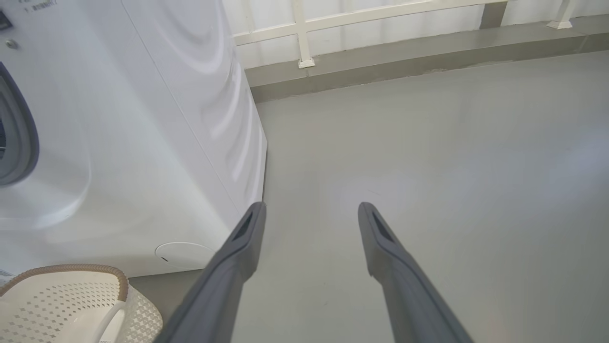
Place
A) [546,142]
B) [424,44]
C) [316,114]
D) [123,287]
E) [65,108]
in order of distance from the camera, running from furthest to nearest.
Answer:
[424,44]
[316,114]
[546,142]
[123,287]
[65,108]

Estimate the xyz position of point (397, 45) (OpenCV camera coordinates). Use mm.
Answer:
(410, -546, 1012)

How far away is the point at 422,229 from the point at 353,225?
13.4 cm

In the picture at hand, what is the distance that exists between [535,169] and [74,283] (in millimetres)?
964

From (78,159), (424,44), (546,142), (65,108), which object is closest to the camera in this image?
(65,108)

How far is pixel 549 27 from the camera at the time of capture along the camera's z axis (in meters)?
0.91

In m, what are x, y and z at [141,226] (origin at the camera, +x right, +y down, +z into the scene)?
(-0.249, 0.086, 0.350)

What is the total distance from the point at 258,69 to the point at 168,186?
914mm

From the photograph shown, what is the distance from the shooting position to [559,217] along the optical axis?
41.4cm

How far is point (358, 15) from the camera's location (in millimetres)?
883

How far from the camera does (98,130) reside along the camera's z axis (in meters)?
0.23

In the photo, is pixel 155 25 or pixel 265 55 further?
pixel 265 55

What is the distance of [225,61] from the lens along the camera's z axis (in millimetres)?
455

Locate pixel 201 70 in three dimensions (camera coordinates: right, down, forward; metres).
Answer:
(-0.155, -0.150, 0.347)

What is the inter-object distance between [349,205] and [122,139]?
430mm

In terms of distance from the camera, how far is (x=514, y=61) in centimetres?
87.0

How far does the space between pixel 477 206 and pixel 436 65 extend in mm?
682

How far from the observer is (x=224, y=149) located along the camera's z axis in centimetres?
39.5

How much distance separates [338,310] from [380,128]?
1.728 ft

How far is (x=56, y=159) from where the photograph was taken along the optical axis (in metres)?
0.28

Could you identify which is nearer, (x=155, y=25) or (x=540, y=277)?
(x=155, y=25)

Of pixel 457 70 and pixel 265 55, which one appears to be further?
pixel 265 55

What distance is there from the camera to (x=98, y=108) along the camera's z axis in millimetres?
218
